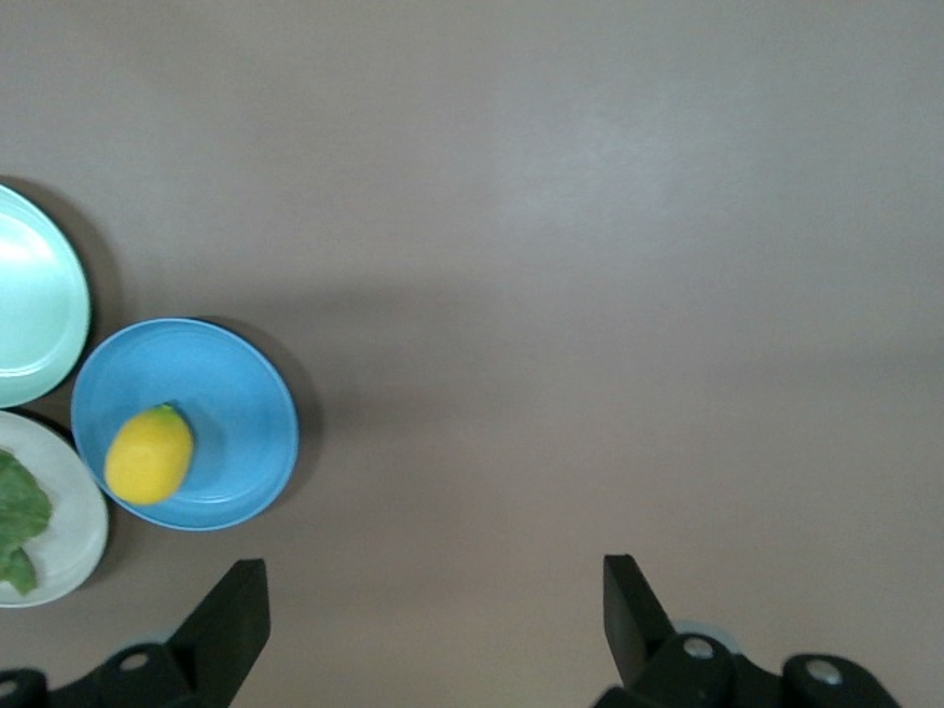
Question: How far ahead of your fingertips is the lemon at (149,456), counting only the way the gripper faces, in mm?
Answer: 288

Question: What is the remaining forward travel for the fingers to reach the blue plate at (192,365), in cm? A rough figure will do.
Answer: 34

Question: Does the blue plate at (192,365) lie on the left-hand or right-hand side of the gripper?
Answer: left

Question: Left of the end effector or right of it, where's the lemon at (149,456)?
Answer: left

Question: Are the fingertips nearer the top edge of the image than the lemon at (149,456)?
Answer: no

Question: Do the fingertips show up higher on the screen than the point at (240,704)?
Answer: yes

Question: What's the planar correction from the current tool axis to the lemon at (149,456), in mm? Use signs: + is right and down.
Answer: -248, 54

